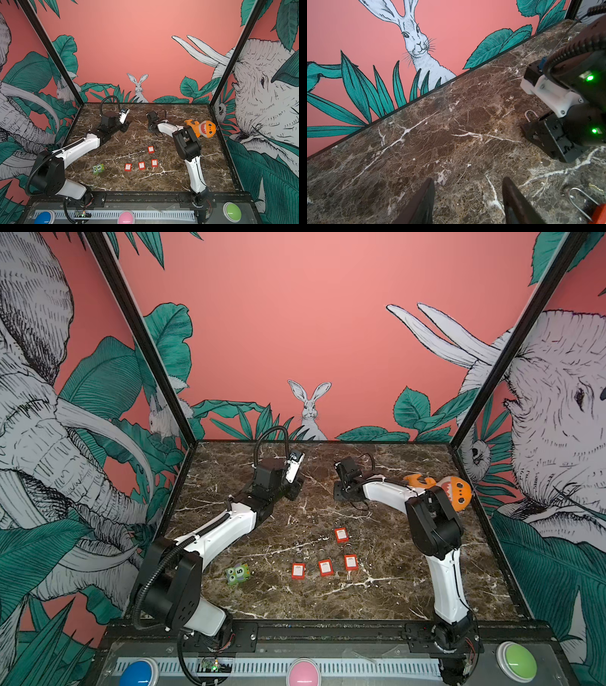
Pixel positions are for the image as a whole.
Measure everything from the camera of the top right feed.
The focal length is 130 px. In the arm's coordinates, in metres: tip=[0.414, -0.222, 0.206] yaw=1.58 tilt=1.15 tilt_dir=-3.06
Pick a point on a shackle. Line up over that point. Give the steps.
Shackle: at (530, 117)
Going straight down, the gripper lands at: (482, 207)
Gap right in the picture ≈ 0.137 m
Gap up in the picture ≈ 0.171 m
Picture right, in the arm's axes = (cos(yaw), sin(yaw)) = (cos(1.58), sin(1.58)) = (-0.009, 1.000)
Picture up, in the arm's axes = (-sin(yaw), cos(yaw)) = (-1.000, -0.009)
Move = gap right * picture right + gap up * picture up = 0.137 * (-0.009, 1.000) + 0.171 * (-1.000, -0.009) = (-0.172, 0.135) m
Goal = tip + move = (0.414, -0.222) + (-0.172, 0.135) = (0.242, -0.087) m
Distance to move = sqrt((-0.172)^2 + 0.135^2) = 0.219 m
Lined up before the move (within 0.02 m)? 0.219 >= 0.02, so no
